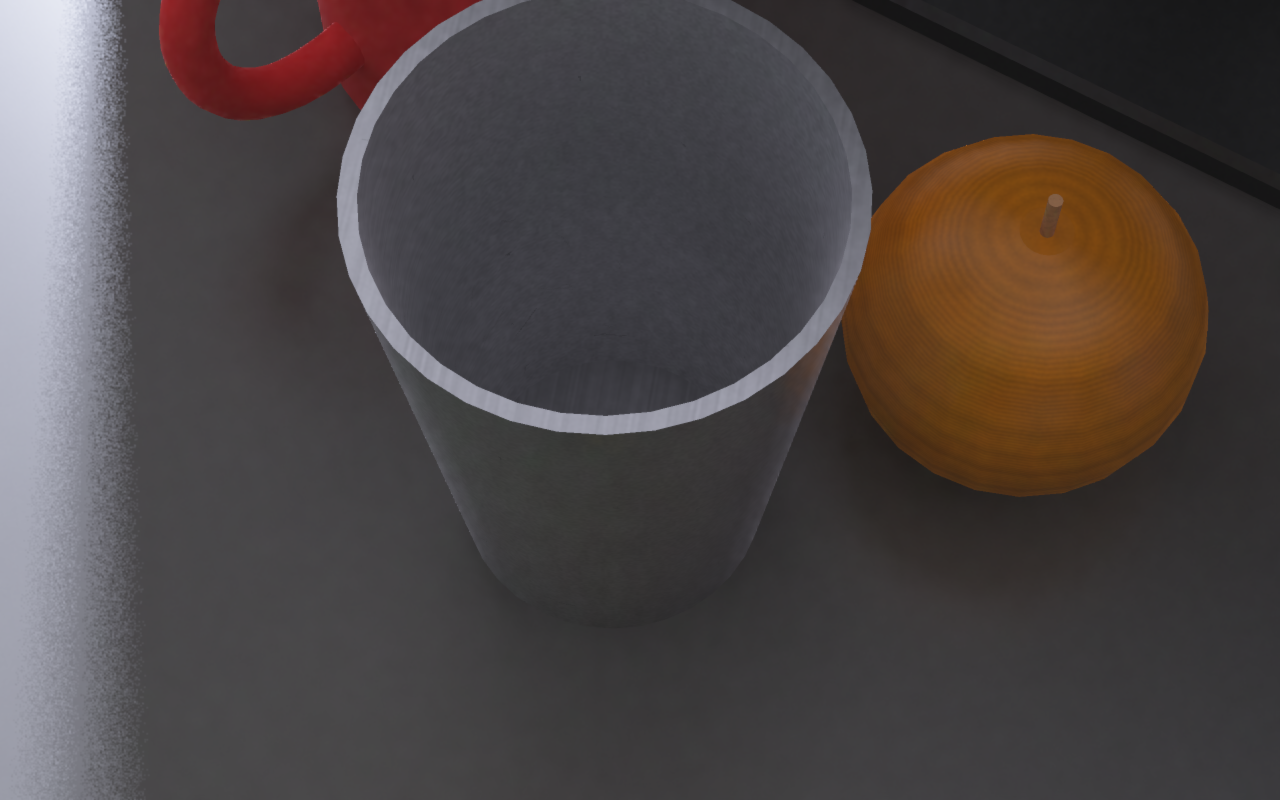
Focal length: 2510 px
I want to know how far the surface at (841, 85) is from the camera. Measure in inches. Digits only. 20.0
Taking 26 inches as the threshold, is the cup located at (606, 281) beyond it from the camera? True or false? false
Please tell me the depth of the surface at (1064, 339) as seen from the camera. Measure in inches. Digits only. 16.5
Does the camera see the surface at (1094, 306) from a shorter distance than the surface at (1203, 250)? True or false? true
